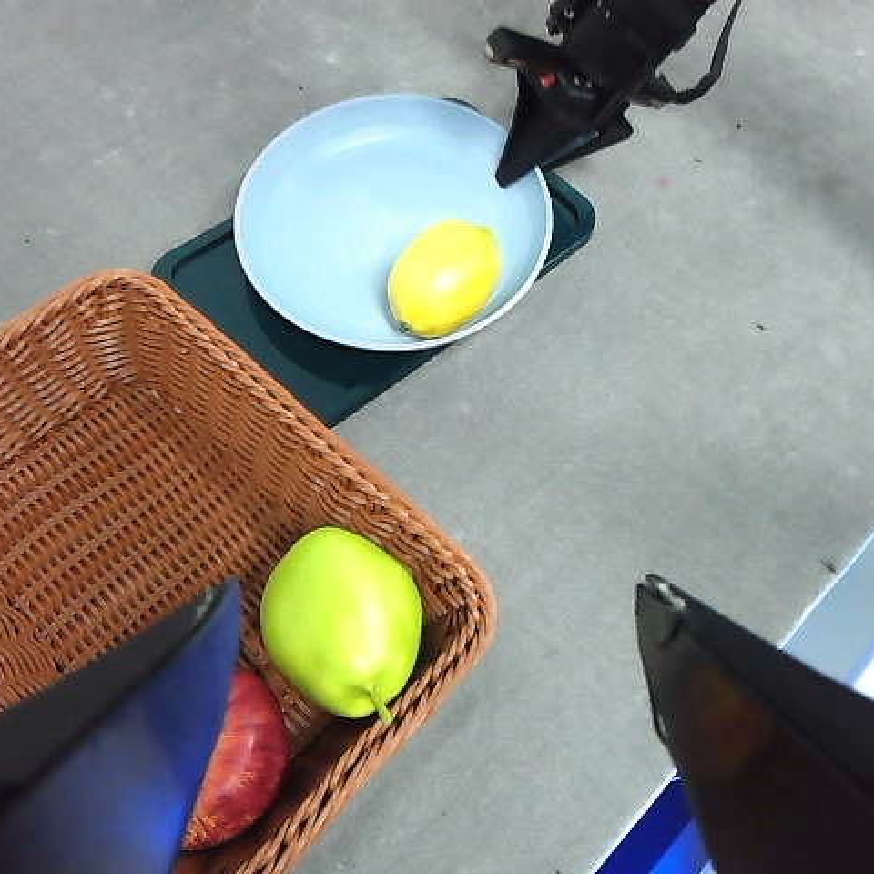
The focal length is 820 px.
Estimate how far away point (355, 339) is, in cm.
49.4
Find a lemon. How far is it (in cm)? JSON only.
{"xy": [447, 275], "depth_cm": 47.6}
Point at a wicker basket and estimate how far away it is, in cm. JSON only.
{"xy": [46, 437], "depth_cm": 46.1}
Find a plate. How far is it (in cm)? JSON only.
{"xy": [335, 201], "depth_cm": 56.5}
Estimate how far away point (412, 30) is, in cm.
66.6
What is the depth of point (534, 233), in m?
0.54
